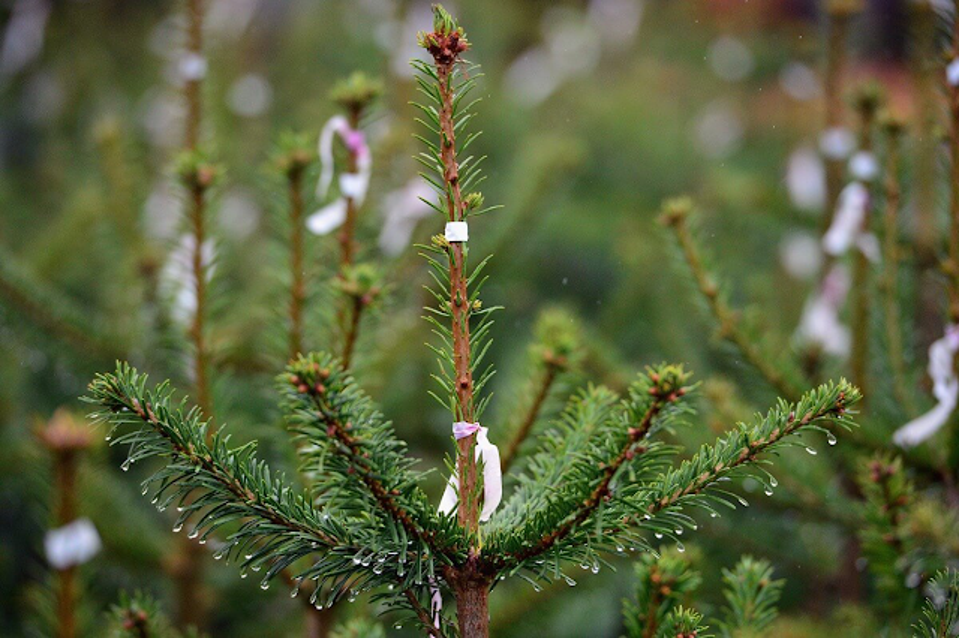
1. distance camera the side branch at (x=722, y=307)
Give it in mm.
About 929 millimeters
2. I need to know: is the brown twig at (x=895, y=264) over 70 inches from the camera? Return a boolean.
False
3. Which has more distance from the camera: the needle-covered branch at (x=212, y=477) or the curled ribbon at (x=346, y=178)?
The curled ribbon
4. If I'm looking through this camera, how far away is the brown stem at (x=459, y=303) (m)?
About 0.641 meters
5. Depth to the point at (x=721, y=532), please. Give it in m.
About 1.048 meters
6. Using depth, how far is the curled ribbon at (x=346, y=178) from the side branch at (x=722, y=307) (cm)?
About 28.0 centimeters
